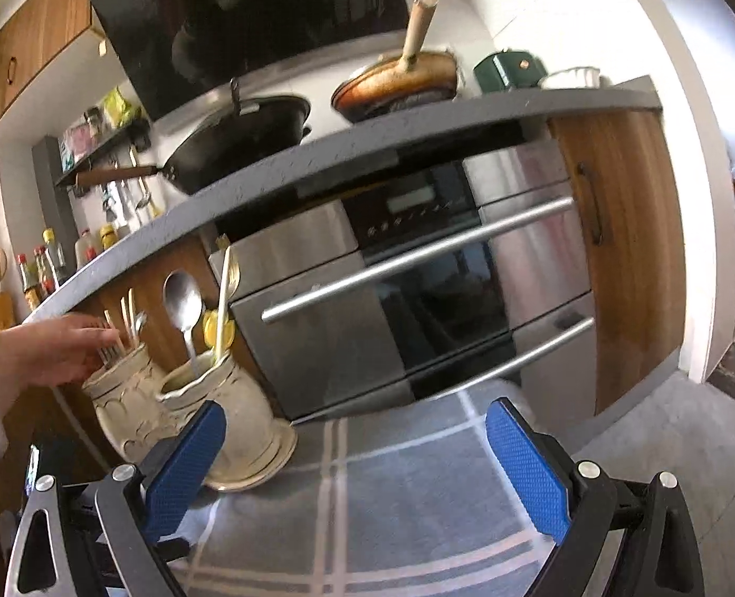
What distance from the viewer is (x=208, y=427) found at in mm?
93

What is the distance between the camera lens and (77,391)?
1.391 ft

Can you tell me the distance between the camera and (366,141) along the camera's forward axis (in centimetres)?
38.4

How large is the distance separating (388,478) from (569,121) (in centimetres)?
61.3

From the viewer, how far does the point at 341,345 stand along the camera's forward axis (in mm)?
471

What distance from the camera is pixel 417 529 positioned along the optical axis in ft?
0.536

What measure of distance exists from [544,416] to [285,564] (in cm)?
57.2

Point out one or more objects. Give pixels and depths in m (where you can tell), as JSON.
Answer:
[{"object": "stainless oven", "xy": [410, 296], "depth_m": 0.468}, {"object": "pale long-handled utensil", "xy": [223, 311], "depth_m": 0.247}, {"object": "cream ceramic double holder", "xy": [188, 406]}, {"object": "big metal spoon", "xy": [184, 306], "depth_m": 0.250}, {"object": "black wok", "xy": [246, 127], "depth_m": 0.532}]

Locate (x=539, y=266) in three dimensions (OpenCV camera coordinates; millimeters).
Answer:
(284, -55, 483)

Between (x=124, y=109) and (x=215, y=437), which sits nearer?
(x=215, y=437)

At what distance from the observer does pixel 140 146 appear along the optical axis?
2.607ft

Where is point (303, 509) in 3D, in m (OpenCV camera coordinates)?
(-0.048, 0.161, 0.208)

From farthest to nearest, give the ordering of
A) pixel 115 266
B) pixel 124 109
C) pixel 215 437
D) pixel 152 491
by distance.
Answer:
pixel 124 109 > pixel 115 266 > pixel 215 437 > pixel 152 491

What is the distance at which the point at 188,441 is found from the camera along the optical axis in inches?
3.13

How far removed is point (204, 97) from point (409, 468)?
1067mm

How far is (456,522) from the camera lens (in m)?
0.158

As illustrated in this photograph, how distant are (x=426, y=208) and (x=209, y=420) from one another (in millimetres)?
411

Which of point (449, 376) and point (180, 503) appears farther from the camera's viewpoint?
point (449, 376)
